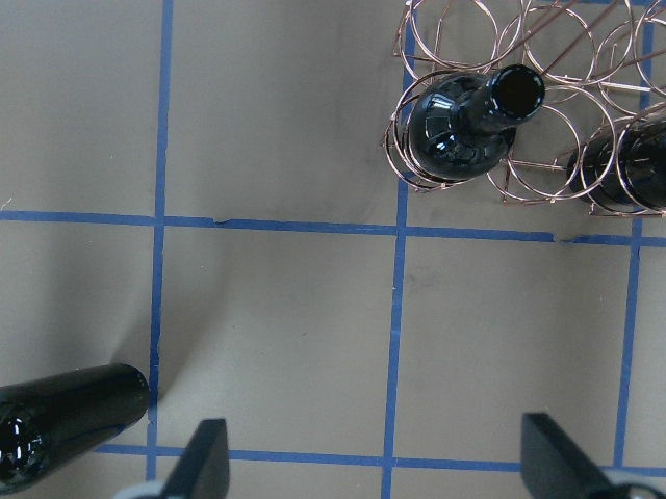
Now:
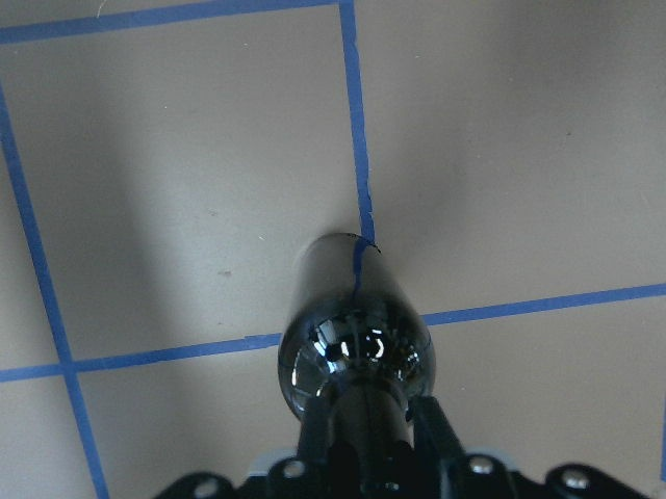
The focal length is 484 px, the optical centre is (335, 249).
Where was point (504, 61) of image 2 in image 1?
[261, 277]
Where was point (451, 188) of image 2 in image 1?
[215, 356]
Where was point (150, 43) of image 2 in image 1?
[29, 227]
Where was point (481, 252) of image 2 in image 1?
[233, 406]
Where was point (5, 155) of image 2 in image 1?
out of view
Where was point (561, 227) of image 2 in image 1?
[294, 399]
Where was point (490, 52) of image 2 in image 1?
[252, 270]
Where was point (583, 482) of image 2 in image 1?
on the gripper
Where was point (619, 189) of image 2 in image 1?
[339, 379]
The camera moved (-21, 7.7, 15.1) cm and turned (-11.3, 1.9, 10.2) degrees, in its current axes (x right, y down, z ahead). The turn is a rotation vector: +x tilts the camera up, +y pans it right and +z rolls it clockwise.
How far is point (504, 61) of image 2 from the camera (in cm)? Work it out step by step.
In image 1: (261, 277)
Lens distortion: small
Without the rotation = (261, 277) rotated by (11.3, -1.9, -10.2) degrees = (242, 196)
Parallax in x = 242 - 504 = -262 px
Pixels from centre = 242 - 335 = -93 px
Depth = (focal length × move right - pixels from centre × move ahead) / parallax = (484 × (-21) - (-93) × 15.1) / (-262) = (-10164 - (-1404.3)) / (-262) = -8759.7 / (-262) = 33.4 cm
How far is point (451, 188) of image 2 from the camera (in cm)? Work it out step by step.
In image 1: (215, 356)
Lens distortion: small
Without the rotation = (215, 356) rotated by (11.3, -1.9, -10.2) degrees = (214, 280)
Parallax in x = 214 - 451 = -237 px
Pixels from centre = 214 - 335 = -121 px
Depth = (focal length × move right - pixels from centre × move ahead) / parallax = (484 × (-21) - (-121) × 15.1) / (-237) = (-10164 - (-1827.1)) / (-237) = -8336.9 / (-237) = 35.2 cm
